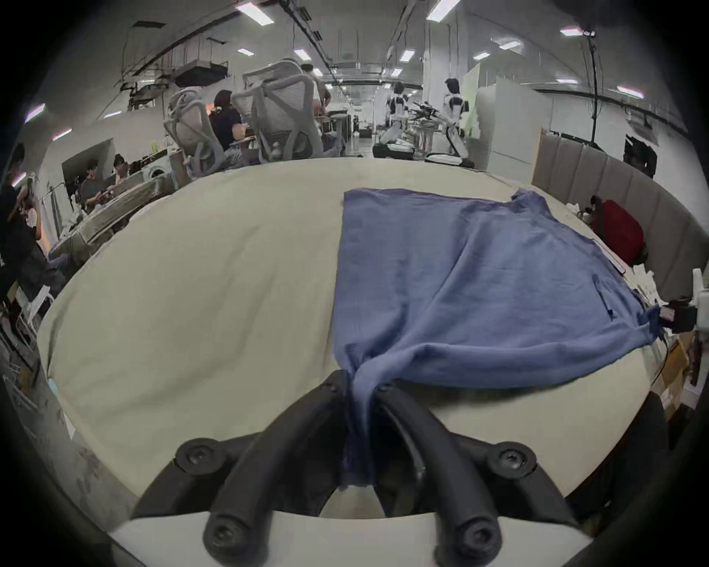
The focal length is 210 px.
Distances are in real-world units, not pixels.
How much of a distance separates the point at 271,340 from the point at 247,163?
167.0cm

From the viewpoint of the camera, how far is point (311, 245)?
0.27 metres

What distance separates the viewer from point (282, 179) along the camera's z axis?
0.56 m

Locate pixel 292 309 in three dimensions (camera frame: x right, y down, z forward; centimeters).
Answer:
(-5.7, 2.3, 18.4)

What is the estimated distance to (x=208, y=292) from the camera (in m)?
0.20

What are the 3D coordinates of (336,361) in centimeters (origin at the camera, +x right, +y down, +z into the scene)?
(-1.3, 5.5, 14.4)

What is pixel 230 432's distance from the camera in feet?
0.33

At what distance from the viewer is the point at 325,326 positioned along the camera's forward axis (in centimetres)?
17.0

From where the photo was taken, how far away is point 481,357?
0.12 meters

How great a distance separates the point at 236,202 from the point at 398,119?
359.5 centimetres

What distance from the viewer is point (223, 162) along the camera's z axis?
3.871 feet

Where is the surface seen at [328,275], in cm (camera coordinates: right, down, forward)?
(-2.9, -0.9, 21.9)

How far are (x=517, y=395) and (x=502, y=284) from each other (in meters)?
0.13

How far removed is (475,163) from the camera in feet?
8.93

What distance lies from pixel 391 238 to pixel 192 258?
0.29 metres

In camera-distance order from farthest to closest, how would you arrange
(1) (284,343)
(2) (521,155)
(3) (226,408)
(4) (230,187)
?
(2) (521,155) > (4) (230,187) > (1) (284,343) > (3) (226,408)

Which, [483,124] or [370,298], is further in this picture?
[483,124]

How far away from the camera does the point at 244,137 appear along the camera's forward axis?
123.6 centimetres

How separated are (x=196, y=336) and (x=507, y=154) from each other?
365.2cm

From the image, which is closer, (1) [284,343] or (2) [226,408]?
(2) [226,408]

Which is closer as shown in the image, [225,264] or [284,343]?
[284,343]

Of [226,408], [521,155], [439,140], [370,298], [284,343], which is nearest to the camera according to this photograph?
[226,408]

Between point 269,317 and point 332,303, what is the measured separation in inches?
2.31
